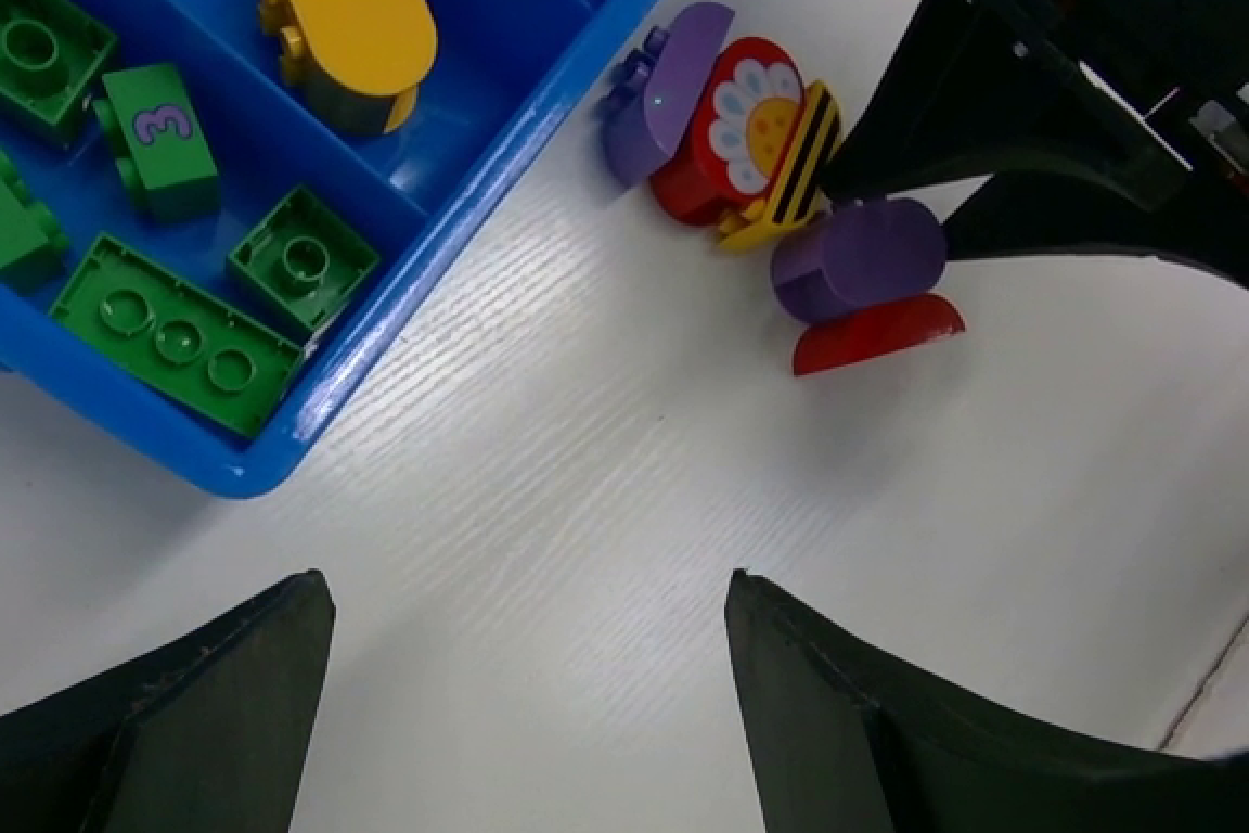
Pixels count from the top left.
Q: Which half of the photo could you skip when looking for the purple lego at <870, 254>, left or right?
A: left
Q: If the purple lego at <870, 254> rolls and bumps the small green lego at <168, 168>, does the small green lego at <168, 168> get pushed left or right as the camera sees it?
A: left
